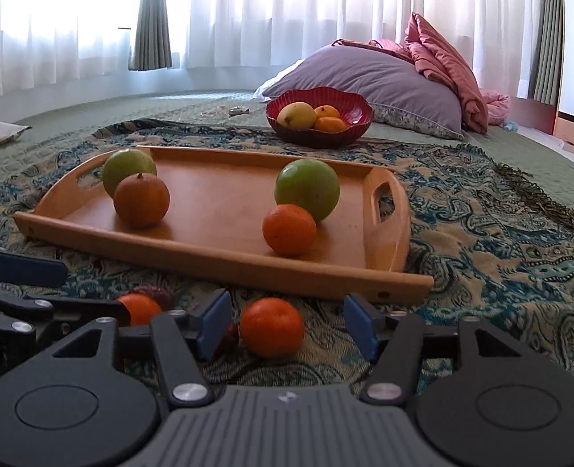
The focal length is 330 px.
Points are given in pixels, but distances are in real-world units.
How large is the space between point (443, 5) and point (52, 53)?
1.87 m

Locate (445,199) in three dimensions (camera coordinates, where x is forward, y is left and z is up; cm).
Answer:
(36.5, -19.0, 3.9)

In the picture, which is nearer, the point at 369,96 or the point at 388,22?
the point at 369,96

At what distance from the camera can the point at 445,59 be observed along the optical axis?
3.036ft

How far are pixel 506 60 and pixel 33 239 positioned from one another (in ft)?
6.39

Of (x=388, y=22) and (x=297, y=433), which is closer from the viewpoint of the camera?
(x=297, y=433)

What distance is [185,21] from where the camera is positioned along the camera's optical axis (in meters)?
1.53

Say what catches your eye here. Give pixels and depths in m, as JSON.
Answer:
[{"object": "red bowl", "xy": [319, 116], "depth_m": 0.633}, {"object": "patterned blanket", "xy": [493, 235], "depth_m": 0.295}, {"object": "purple pillow", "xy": [368, 81], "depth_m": 0.923}, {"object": "wooden tray", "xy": [221, 257], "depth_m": 0.216}, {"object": "small orange", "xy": [288, 228], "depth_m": 0.240}]

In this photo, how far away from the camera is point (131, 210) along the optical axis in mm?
261

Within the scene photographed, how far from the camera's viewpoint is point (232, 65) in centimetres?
164.8

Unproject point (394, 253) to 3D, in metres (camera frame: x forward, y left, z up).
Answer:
(0.225, -0.075, -0.014)

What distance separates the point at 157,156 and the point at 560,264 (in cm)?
53.2

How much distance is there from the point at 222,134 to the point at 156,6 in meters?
1.40

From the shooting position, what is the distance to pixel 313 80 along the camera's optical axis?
1011mm

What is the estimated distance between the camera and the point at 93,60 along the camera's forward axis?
1.27 m

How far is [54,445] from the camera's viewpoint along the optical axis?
3.6cm

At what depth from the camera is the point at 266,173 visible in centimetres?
41.8

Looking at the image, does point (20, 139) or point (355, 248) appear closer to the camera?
point (355, 248)
